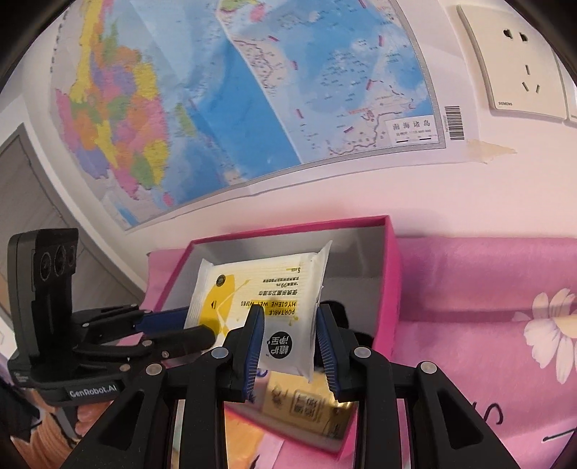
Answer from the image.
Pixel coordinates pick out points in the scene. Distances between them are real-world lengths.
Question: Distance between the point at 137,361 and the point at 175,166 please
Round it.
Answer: 0.26 m.

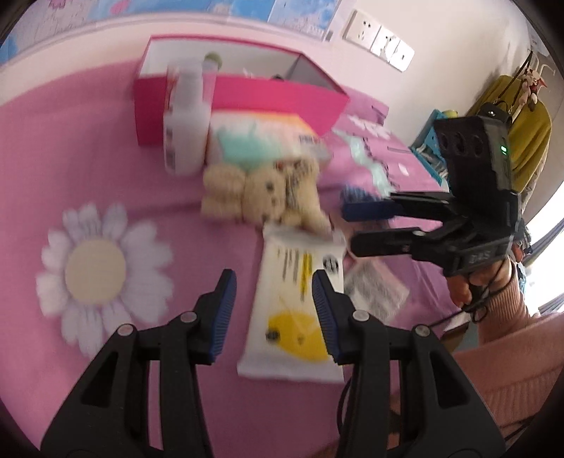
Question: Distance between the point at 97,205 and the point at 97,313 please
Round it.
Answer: 0.10 m.

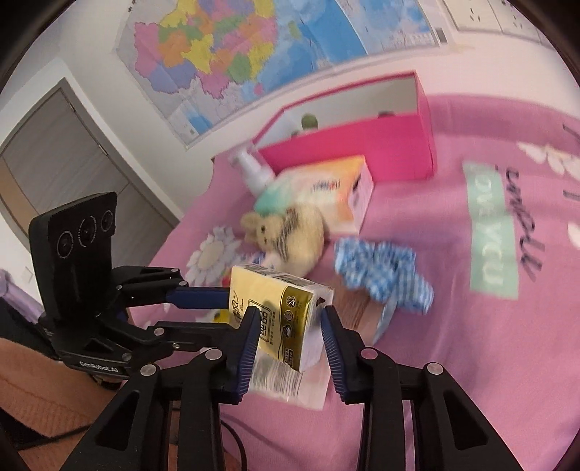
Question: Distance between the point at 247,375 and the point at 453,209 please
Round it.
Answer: 0.23 m.

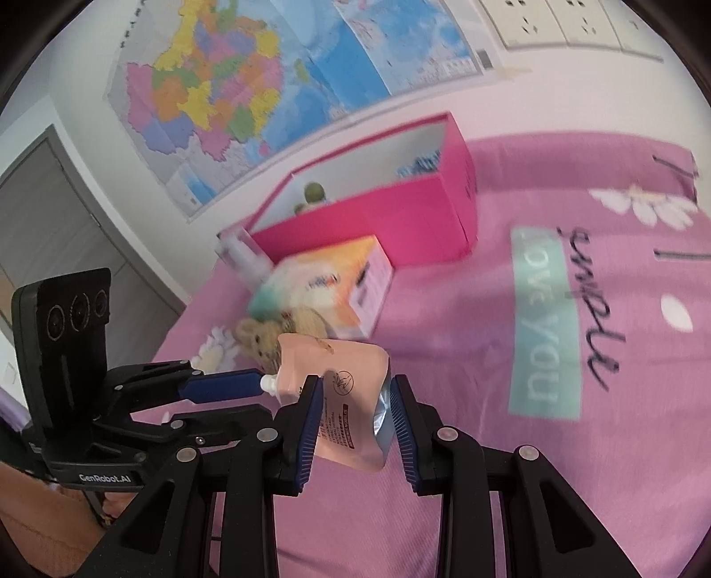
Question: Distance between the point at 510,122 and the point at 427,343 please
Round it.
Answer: 0.31 m.

